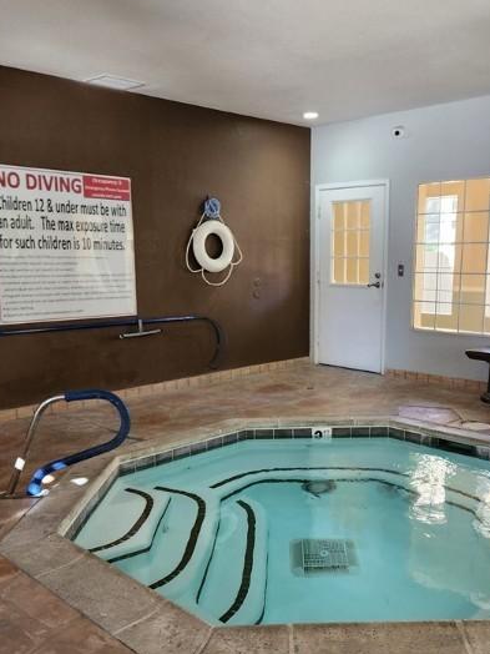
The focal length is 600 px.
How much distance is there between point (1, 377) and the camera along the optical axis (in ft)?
15.6

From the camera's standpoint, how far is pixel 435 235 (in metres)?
5.95

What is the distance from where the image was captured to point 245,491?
387 cm

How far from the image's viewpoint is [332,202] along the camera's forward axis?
6736 millimetres

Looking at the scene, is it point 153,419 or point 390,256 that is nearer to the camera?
point 153,419

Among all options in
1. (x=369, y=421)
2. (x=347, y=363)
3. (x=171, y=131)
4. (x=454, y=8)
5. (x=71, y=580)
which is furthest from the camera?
(x=347, y=363)

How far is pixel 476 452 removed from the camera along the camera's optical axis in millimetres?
4061

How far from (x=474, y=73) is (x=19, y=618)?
465 cm

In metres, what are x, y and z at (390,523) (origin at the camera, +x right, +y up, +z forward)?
(0.84, -1.13, 3.35)

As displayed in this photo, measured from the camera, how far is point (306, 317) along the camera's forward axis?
23.0 ft

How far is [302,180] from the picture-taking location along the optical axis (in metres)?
6.83

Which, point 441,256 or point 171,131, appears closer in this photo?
point 171,131

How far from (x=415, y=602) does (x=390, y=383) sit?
350 cm

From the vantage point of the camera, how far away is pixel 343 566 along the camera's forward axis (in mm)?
2921

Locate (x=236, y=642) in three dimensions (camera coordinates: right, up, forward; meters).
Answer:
(-0.03, -1.04, 1.93)

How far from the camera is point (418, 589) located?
8.75ft

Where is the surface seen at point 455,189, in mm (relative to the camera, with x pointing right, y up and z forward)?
(2342, 1522, 6695)

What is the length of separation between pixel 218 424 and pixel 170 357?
1414 mm

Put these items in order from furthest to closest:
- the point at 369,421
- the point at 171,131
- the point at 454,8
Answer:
the point at 171,131 > the point at 369,421 > the point at 454,8

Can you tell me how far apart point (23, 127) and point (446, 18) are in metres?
3.07

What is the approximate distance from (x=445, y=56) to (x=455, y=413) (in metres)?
2.63

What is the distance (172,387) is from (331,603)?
11.3 ft
